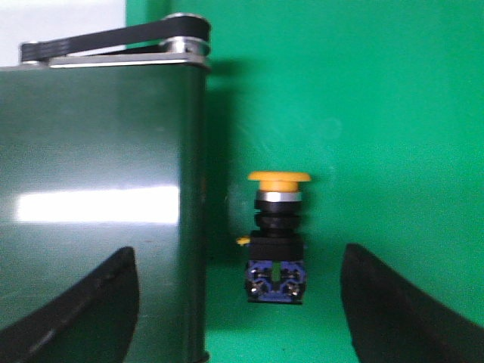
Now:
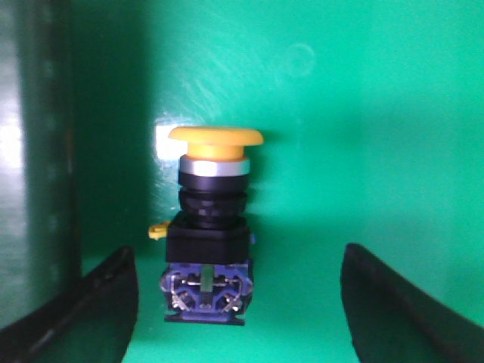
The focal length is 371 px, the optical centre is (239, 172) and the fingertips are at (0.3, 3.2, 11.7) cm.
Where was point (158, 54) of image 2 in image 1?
[238, 128]
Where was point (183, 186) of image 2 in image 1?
[258, 209]
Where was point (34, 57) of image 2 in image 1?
[189, 123]
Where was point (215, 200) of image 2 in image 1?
[280, 217]
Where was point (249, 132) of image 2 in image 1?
[300, 173]
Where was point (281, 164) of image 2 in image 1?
[322, 198]
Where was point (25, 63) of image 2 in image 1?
[185, 126]
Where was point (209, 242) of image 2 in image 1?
[277, 245]
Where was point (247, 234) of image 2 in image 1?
[301, 242]
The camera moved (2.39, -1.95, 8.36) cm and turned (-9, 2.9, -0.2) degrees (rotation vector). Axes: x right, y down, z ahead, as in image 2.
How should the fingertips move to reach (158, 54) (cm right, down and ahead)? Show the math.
In image 1: (238, 128)
Lens distortion: small
Without the rotation = (238, 128) rotated by (9, -2.9, 0.2) degrees = (219, 67)
Parallax in x = 219 - 158 = 61 px
Pixels from centre = 219 - 239 = -20 px
Depth = (focal length × move right - pixels from centre × move ahead) / parallax = (371 × 2.39 - (-20) × 8.36) / 61 = (886.69 - (-167.2)) / 61 = 1053.89 / 61 = 17.3 cm
Right of the camera = (x - centre x) × depth / focal length = (158 - 239) × 17.3 / 371 = -3.8 cm
Down from the camera = (y - centre y) × depth / focal length = (54 - 172) × 17.3 / 371 = -5.5 cm
From the fingertips = (right, down, depth) - fingertips = (-3.8, -5.5, 17.3) - (0.3, 3.2, 11.7) = (-4.1, -8.7, 5.6) cm
Between the fingers? no
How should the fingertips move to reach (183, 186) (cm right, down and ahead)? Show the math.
In image 1: (258, 209)
Lens distortion: small
Without the rotation = (258, 209) rotated by (9, -2.9, 0.2) degrees = (239, 151)
Parallax in x = 239 - 183 = 56 px
Pixels from centre = 239 - 239 = 0 px
Depth = (focal length × move right - pixels from centre × move ahead) / parallax = (371 × 2.39 - 0 × 8.36) / 56 = (886.69 - 0) / 56 = 886.69 / 56 = 15.8 cm
Right of the camera = (x - centre x) × depth / focal length = (183 - 239) × 15.8 / 371 = -2.4 cm
Down from the camera = (y - centre y) × depth / focal length = (186 - 172) × 15.8 / 371 = 0.6 cm
From the fingertips = (right, down, depth) - fingertips = (-2.4, 0.6, 15.8) - (0.3, 3.2, 11.7) = (-2.7, -2.6, 4.1) cm
Between the fingers? no
